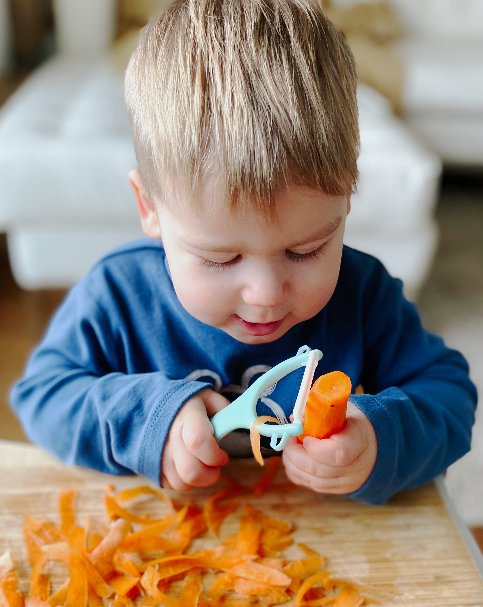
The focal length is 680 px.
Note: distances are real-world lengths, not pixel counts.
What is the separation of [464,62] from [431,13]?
1.69ft

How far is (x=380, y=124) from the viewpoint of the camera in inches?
64.8

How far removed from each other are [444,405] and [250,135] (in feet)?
1.10

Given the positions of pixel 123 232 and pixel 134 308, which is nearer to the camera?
pixel 134 308

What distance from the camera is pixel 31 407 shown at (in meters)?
0.66

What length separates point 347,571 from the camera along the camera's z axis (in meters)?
0.55

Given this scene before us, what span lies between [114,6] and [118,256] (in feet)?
6.05

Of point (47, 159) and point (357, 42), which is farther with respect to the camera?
point (357, 42)

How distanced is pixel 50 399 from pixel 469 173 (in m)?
2.50

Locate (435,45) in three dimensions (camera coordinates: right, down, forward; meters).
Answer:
(0.69, -0.92, 2.39)

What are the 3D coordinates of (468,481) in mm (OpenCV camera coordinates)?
(457, 357, 1363)

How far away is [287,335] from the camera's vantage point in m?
0.66

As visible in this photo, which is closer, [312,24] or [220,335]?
[312,24]

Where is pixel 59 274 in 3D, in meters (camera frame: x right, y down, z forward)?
(-0.45, -0.07, 1.67)

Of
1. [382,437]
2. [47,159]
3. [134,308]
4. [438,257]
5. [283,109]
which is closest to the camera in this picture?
[283,109]

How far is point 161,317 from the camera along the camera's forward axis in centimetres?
68

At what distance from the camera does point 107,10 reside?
221 cm

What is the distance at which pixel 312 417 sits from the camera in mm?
490

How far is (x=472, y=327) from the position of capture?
183 centimetres

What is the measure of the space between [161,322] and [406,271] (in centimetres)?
108

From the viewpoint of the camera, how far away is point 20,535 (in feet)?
1.88

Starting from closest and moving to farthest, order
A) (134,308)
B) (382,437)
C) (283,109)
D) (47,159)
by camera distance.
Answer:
(283,109), (382,437), (134,308), (47,159)

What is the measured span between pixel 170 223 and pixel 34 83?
156 cm
